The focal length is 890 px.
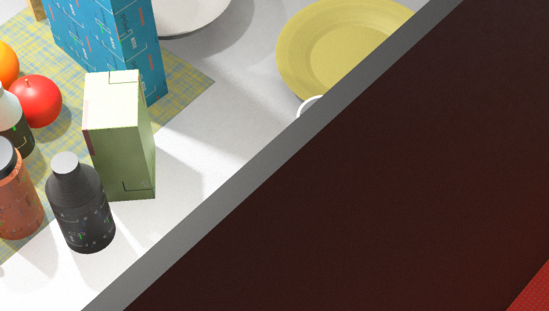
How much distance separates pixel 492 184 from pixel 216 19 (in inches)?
17.12

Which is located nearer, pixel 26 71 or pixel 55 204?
pixel 55 204

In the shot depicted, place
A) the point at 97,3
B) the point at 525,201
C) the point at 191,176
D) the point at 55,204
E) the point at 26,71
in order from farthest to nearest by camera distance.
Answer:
the point at 525,201 > the point at 26,71 > the point at 191,176 > the point at 97,3 > the point at 55,204

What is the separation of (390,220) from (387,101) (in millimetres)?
219

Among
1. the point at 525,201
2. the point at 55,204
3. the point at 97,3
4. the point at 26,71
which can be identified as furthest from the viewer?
the point at 525,201

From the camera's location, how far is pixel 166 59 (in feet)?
4.096

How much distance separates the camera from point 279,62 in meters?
1.214

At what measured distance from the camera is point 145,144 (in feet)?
3.450

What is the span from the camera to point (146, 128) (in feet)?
3.531

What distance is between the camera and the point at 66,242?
107.3cm

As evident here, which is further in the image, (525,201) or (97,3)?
(525,201)

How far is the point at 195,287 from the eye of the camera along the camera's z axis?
24.65 inches

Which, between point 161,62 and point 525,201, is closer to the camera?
point 161,62

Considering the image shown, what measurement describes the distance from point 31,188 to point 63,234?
0.214 ft

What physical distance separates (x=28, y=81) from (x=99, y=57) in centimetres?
9.5

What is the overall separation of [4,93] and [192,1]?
348 millimetres

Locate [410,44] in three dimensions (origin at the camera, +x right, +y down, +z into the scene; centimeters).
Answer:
(10.4, -8.5, 68.7)

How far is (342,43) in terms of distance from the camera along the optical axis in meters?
1.253

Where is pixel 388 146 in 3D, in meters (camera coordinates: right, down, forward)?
(0.099, -0.008, 0.772)

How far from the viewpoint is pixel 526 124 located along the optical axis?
3.668ft

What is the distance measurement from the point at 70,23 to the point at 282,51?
285mm

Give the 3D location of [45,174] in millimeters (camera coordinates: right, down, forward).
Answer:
(-291, 24, 1138)

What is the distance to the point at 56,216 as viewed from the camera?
1015mm
